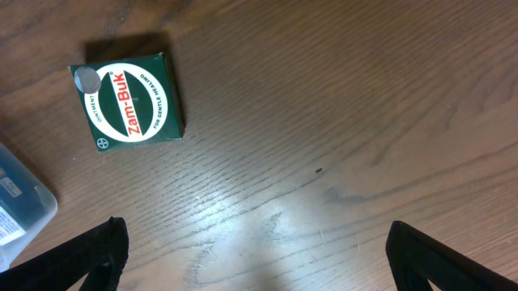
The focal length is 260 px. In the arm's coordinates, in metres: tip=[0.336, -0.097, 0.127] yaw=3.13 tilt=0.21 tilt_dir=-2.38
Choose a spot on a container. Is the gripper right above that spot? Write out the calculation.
Container: at (27, 200)
Spot straight below the gripper: (233, 139)
Offset right in the image ~ -0.163 m
Offset up in the image ~ -0.040 m
Image right, in the arm's axes = (cos(yaw), sin(yaw)) = (cos(3.13), sin(3.13)) = (-1.000, 0.012)
Image up, in the arm's axes = (-sin(yaw), cos(yaw)) = (-0.012, -1.000)
Move = offset right * image right + offset up * image up = -0.163 * (-1.000, 0.012) + (-0.040) * (-0.012, -1.000) = (0.163, 0.038) m
Target = tip + move = (0.336, -0.097) + (0.163, 0.038) = (0.499, -0.059) m
Length of the move = sqrt(0.163**2 + 0.038**2) = 0.167 m
Lined up (within 0.02 m)? 0.167 >= 0.02, so no
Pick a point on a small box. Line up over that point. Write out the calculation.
Small box: at (130, 106)
Spot straight below the gripper: (233, 139)
Offset right in the image ~ -0.072 m
Offset up in the image ~ 0.034 m
Image right, in the arm's axes = (cos(yaw), sin(yaw)) = (cos(3.13), sin(3.13)) = (-1.000, 0.012)
Image up, in the arm's axes = (-sin(yaw), cos(yaw)) = (-0.012, -1.000)
Move = offset right * image right + offset up * image up = -0.072 * (-1.000, 0.012) + 0.034 * (-0.012, -1.000) = (0.072, -0.035) m
Target = tip + move = (0.336, -0.097) + (0.072, -0.035) = (0.408, -0.132) m
Length of the move = sqrt(0.072**2 + (-0.035)**2) = 0.080 m
Lined up before the move (within 0.02 m)? 0.080 >= 0.02, so no
